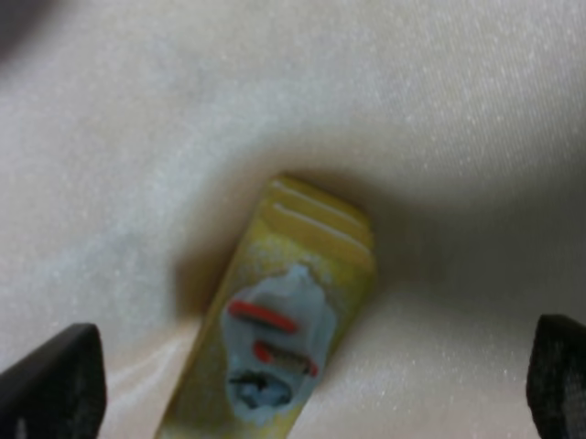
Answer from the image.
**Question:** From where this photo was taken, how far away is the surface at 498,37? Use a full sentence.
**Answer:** The z-distance from the camera to the surface at 498,37 is 4.7 in.

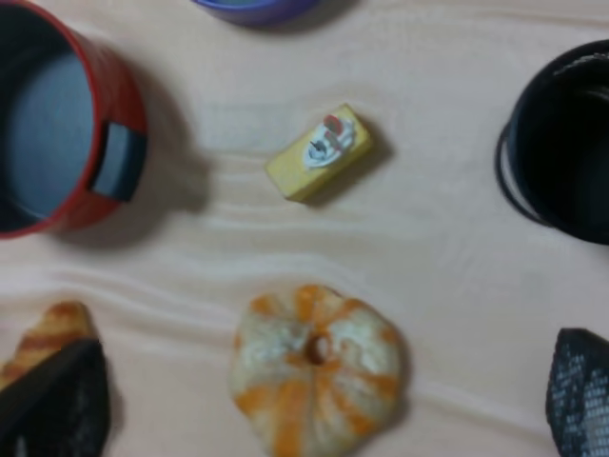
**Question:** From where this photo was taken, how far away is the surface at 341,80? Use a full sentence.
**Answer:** The z-distance from the camera to the surface at 341,80 is 14.7 in.

